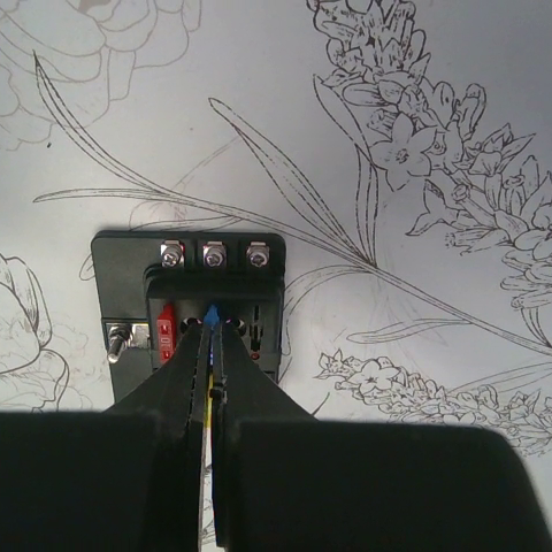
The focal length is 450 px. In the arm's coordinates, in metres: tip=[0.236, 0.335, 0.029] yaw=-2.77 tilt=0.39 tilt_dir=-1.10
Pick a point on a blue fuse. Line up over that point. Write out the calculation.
Blue fuse: at (211, 314)
Where the gripper would land: (201, 318)
Offset right in the image ≈ 0.003 m
Offset up in the image ≈ 0.003 m
Image right, in the arm's axes = (cos(yaw), sin(yaw)) = (cos(-2.77), sin(-2.77)) = (-0.932, -0.363)
Image up, in the arm's axes = (-sin(yaw), cos(yaw)) = (0.363, -0.932)
Move = offset right × image right + offset up × image up = 0.003 × (-0.932, -0.363) + 0.003 × (0.363, -0.932) = (-0.002, -0.004) m
New position = tip + move = (0.236, 0.335) + (-0.002, -0.004) = (0.234, 0.331) m
Distance to move = √((-0.002)² + (-0.004)²) = 0.004 m
Lined up before the move (within 0.02 m)? 0.004 < 0.02, so yes
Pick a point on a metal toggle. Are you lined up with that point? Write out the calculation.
Metal toggle: at (117, 340)
Where the gripper would land: (201, 318)
Offset right in the image ≈ -0.035 m
Offset up in the image ≈ -0.020 m
Image right, in the arm's axes = (cos(yaw), sin(yaw)) = (cos(-2.77), sin(-2.77)) = (-0.932, -0.363)
Image up, in the arm's axes = (-sin(yaw), cos(yaw)) = (0.363, -0.932)
Move = offset right × image right + offset up × image up = -0.035 × (-0.932, -0.363) + (-0.020) × (0.363, -0.932) = (0.025, 0.031) m
New position = tip + move = (0.236, 0.335) + (0.025, 0.031) = (0.261, 0.366) m
Distance to move = √(0.025² + 0.031²) = 0.040 m
Lined up (within 0.02 m)? 0.040 ≥ 0.02, so no
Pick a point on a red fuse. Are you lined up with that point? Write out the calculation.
Red fuse: at (168, 331)
Where the gripper would land: (201, 318)
Offset right in the image ≈ -0.011 m
Offset up in the image ≈ -0.002 m
Image right, in the arm's axes = (cos(yaw), sin(yaw)) = (cos(-2.77), sin(-2.77)) = (-0.932, -0.363)
Image up, in the arm's axes = (-sin(yaw), cos(yaw)) = (0.363, -0.932)
Move = offset right × image right + offset up × image up = -0.011 × (-0.932, -0.363) + (-0.002) × (0.363, -0.932) = (0.010, 0.006) m
New position = tip + move = (0.236, 0.335) + (0.010, 0.006) = (0.246, 0.341) m
Distance to move = √(0.010² + 0.006²) = 0.012 m
Lined up (within 0.02 m)? 0.012 < 0.02, so yes
